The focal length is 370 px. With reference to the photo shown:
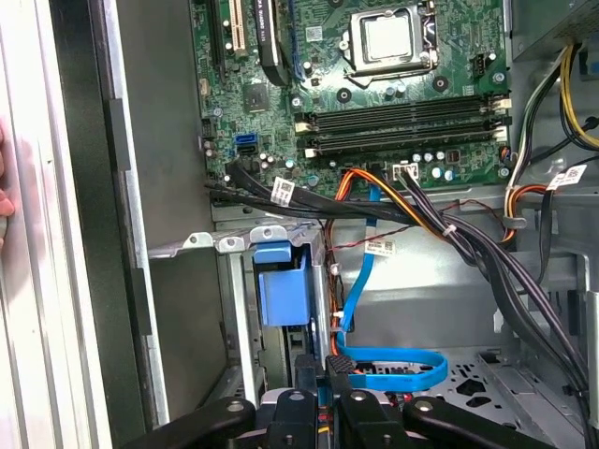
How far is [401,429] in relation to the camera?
0.095m

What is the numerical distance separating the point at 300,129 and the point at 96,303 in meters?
0.190

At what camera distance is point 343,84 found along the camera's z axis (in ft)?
0.989

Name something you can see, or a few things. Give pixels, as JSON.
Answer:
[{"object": "looped blue flat cable", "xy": [393, 369]}]

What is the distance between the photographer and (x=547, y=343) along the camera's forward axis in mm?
194

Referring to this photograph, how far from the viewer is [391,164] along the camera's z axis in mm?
296

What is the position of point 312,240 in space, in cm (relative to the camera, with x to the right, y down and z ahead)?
(0.7, 0.6, 19.3)

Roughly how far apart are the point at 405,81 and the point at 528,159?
0.113 m

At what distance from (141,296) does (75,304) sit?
251 mm

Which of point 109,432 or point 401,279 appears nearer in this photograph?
point 109,432

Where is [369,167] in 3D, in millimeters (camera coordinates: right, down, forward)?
(56, -49, 290)

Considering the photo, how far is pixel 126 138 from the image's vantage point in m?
0.167

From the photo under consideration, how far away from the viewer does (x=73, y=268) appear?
0.366 meters

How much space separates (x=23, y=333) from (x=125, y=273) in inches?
12.13

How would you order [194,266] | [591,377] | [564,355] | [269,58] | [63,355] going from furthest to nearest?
1. [63,355]
2. [194,266]
3. [269,58]
4. [564,355]
5. [591,377]

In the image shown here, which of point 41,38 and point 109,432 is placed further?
point 41,38

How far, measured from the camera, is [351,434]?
0.100 metres

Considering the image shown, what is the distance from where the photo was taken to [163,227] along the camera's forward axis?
23.5cm
